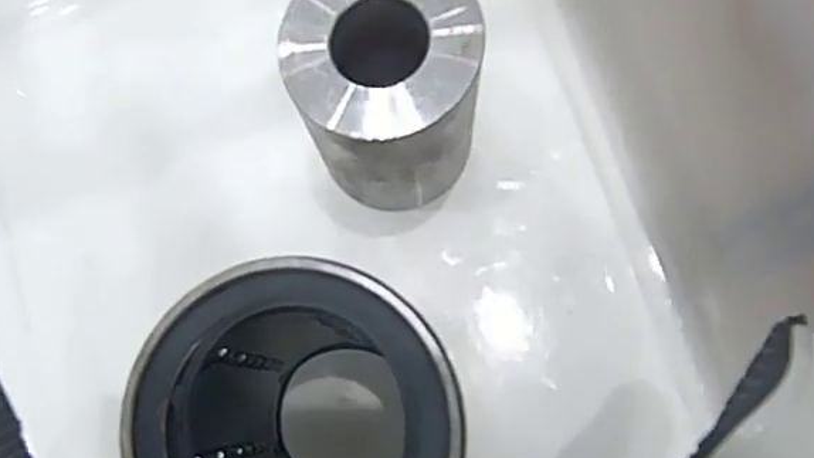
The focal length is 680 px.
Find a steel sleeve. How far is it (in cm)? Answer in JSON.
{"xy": [386, 80], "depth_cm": 13.1}
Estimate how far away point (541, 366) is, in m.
0.162
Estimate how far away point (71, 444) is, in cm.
17.8
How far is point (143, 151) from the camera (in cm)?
18.2
